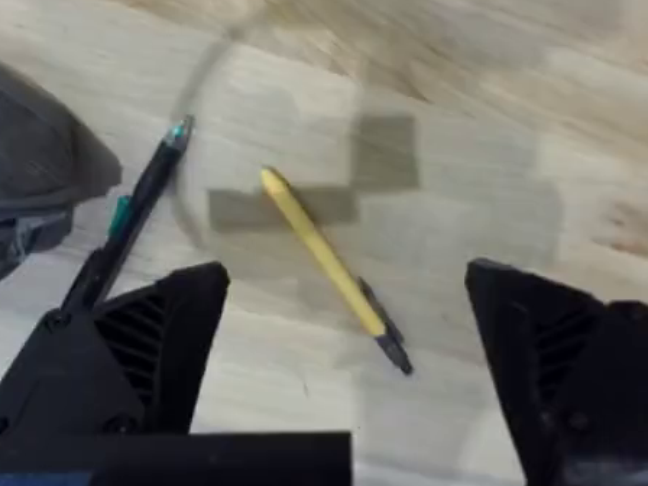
Query: Please report the distance between the lens and the slim yellow pen located at column 326, row 269.
a: 0.291 m b: 0.614 m
Result: a: 0.291 m
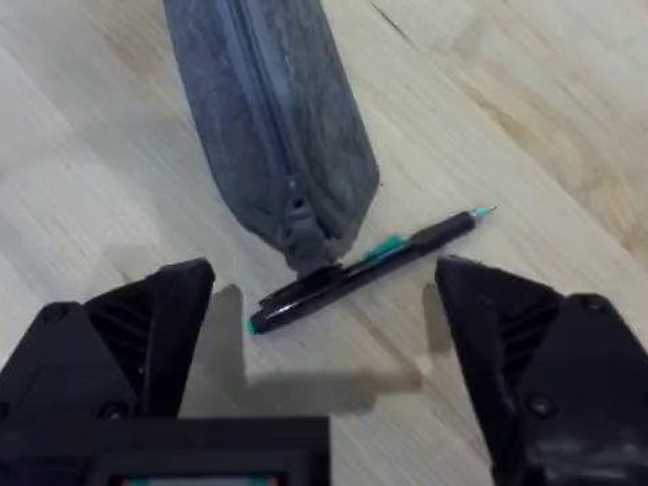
Query: Please report the distance between the lens and the pen located at column 363, row 270.
a: 0.064 m b: 0.128 m c: 0.503 m d: 0.254 m
Result: d: 0.254 m
